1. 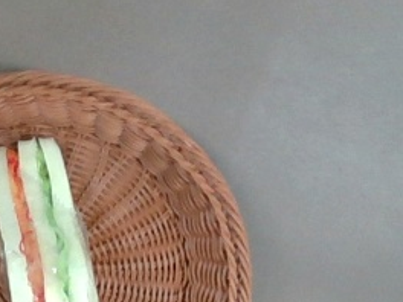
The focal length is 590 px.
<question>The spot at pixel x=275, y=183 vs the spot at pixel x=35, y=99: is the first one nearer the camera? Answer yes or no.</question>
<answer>No</answer>
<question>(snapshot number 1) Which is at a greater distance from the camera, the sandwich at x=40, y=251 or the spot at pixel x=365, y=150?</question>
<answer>The more distant is the spot at pixel x=365, y=150.</answer>
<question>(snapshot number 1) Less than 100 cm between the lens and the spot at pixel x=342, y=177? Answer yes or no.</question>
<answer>Yes</answer>
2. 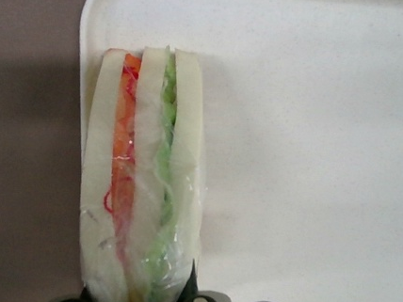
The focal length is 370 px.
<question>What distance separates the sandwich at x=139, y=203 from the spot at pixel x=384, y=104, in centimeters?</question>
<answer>It comes to 16.1 cm.</answer>
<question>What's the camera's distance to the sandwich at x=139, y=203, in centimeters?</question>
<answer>The sandwich at x=139, y=203 sits about 12.5 cm away.</answer>
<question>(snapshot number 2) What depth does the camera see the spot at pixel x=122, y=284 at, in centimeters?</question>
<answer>Looks like 11.8 cm.</answer>
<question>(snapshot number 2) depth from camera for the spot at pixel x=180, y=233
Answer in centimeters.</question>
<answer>About 12.4 cm from the camera.</answer>
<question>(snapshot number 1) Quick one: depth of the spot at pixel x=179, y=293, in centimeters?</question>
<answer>The spot at pixel x=179, y=293 sits about 44.6 cm away.</answer>
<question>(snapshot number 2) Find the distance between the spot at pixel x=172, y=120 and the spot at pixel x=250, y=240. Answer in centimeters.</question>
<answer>About 11.8 cm.</answer>
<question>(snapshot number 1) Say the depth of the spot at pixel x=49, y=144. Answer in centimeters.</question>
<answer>Depth: 39.2 cm.</answer>
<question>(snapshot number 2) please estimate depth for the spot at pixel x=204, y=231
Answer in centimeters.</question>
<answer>22.3 cm from the camera.</answer>
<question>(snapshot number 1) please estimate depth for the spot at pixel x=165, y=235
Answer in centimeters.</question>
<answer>It's 43.8 cm away.</answer>
